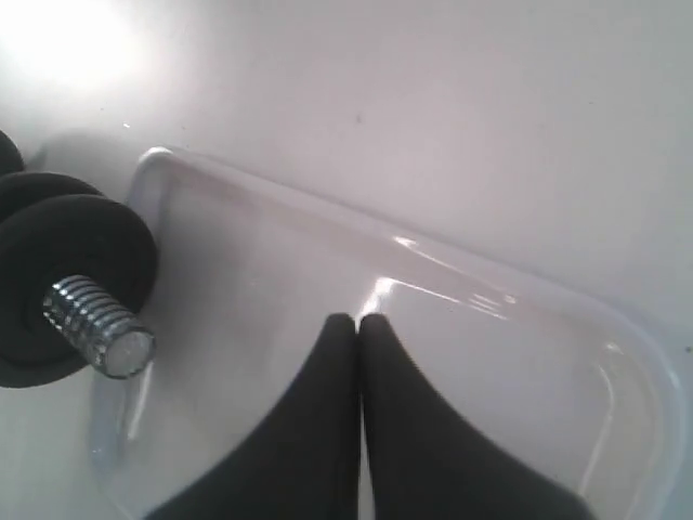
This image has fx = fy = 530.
Depth order question: does the spot at <190, 212> come after the spot at <658, 31> going away from the camera? (yes/no)
Yes.
Determine whether the spot at <104, 178> or the spot at <505, 365> is closer to the camera.
The spot at <505, 365>.
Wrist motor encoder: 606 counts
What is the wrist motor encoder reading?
The wrist motor encoder reads 606 counts.
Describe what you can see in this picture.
Two dark gripper fingers point over a shallow, pale tray on a light surface, with part of what looks like a black dumbbell with a threaded end at the left.
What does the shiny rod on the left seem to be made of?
It seems to be made of metal.
Does the camera see the spot at <491, 54> from a shorter distance than the spot at <57, 91>? (yes/no)
Yes.
Is the camera more than 10cm away from the plate seen at <65, 249>? (yes/no)
Yes.
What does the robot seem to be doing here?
Reaching over a tray, apparently with nothing held
